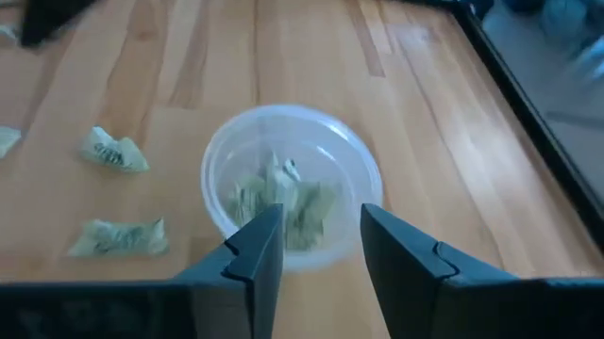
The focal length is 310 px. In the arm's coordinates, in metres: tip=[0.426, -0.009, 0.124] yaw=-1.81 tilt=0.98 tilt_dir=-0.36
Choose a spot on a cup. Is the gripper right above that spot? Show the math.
Cup: at (292, 182)
Going straight down, the gripper lands at: (303, 265)
Offset right in the image ≈ -0.001 m
Offset up in the image ≈ 0.072 m
Image right, in the arm's axes = (cos(yaw), sin(yaw)) = (cos(-1.81), sin(-1.81)) = (-0.237, -0.972)
Image up, in the arm's axes = (-sin(yaw), cos(yaw)) = (0.972, -0.237)
Move = offset right × image right + offset up × image up = -0.001 × (-0.237, -0.972) + 0.072 × (0.972, -0.237) = (0.070, -0.016) m
New position = tip + move = (0.426, -0.009) + (0.070, -0.016) = (0.496, -0.025) m
Distance to move = √(0.070² + (-0.016)²) = 0.072 m
Lined up (within 0.02 m)? 0.072 ≥ 0.02, so no
